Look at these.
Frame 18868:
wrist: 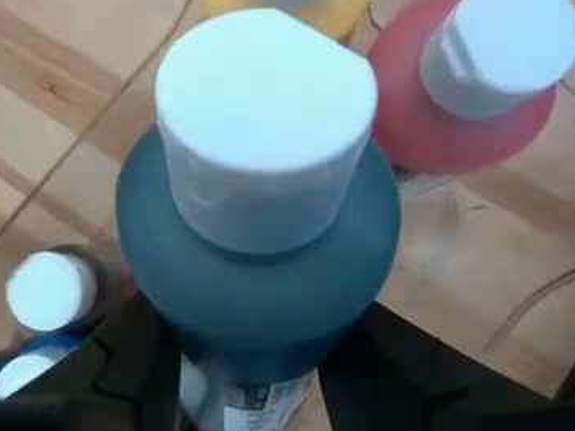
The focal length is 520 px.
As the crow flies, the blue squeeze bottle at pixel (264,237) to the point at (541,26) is 90 mm.
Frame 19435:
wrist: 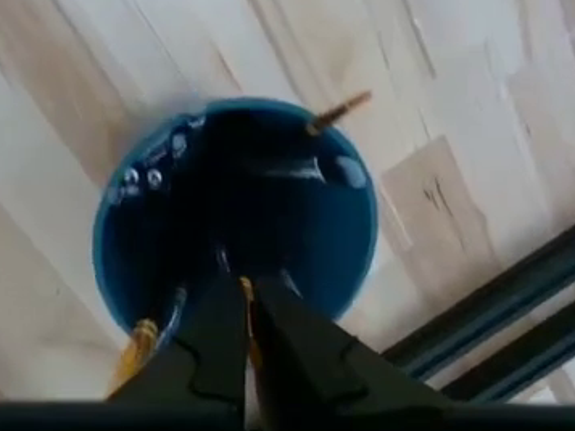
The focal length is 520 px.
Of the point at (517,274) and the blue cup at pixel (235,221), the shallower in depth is the blue cup at pixel (235,221).
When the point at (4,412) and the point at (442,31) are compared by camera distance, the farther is the point at (442,31).
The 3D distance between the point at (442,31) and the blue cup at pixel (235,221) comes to 195 mm.
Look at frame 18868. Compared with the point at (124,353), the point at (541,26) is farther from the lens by 55 mm.
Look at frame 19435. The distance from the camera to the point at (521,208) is 349 mm.
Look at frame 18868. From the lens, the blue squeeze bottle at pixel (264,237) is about 70 mm away.
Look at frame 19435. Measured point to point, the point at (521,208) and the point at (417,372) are 119 mm apart.
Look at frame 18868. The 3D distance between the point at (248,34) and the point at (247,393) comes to 65 mm.
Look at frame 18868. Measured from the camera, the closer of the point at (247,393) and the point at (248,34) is the point at (248,34).
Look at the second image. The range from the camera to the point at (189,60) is 250 mm.
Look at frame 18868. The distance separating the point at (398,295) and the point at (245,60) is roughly 237 mm.
